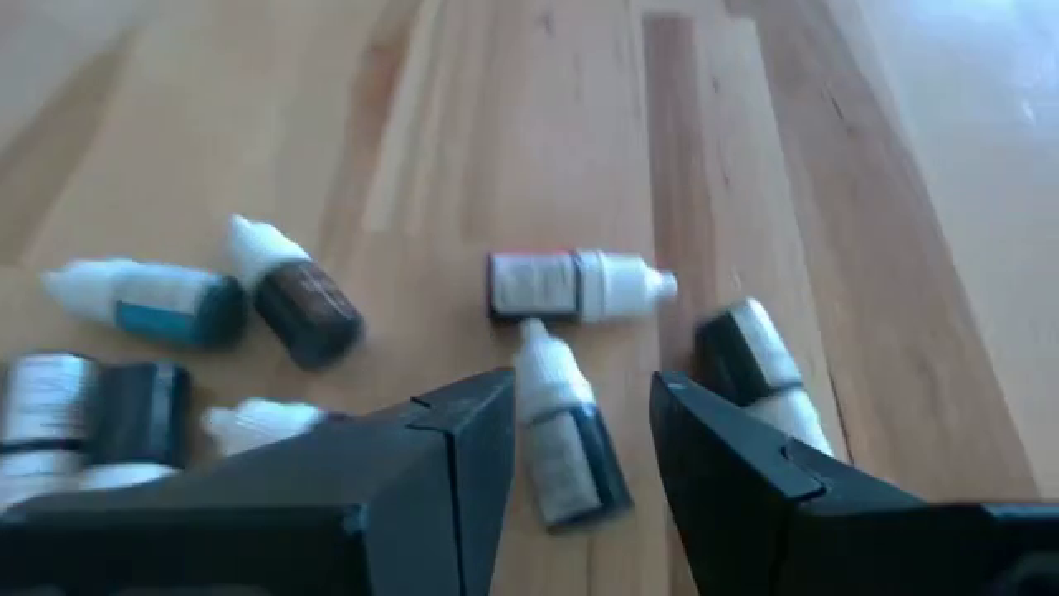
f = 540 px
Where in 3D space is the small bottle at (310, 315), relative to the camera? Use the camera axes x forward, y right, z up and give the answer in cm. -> (12.9, -5.5, -0.3)
